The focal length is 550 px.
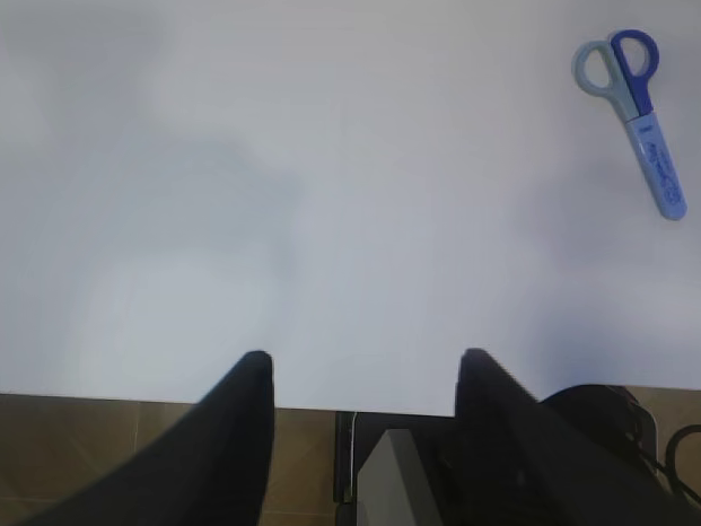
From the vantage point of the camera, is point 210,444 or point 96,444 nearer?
point 210,444

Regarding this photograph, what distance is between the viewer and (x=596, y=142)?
351mm

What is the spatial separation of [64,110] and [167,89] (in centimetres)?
6.3

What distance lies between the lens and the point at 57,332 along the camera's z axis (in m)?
0.341

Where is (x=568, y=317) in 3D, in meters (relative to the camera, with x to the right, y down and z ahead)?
(0.136, 0.034, 0.350)

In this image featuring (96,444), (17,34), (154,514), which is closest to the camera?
(154,514)

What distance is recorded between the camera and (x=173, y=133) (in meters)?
0.343

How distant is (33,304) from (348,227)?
196 mm

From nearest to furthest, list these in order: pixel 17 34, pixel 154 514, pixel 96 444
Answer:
pixel 154 514, pixel 17 34, pixel 96 444

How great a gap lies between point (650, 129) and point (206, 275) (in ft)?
0.953

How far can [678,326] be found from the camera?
1.155ft

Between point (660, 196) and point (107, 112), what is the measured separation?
34.6 centimetres

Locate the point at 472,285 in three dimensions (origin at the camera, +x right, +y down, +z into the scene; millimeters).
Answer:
(76, 14, 349)

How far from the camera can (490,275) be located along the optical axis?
0.349 m

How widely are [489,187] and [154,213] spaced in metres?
0.209

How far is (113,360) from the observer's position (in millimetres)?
342

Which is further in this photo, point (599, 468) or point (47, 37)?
point (47, 37)

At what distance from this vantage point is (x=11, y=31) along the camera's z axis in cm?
34.0

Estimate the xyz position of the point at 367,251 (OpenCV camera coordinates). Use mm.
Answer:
(11, -7, 347)

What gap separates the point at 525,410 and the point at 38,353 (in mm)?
331

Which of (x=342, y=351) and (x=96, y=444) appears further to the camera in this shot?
(x=96, y=444)

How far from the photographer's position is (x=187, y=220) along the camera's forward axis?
13.52 inches

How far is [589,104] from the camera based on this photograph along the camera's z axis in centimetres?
35.1
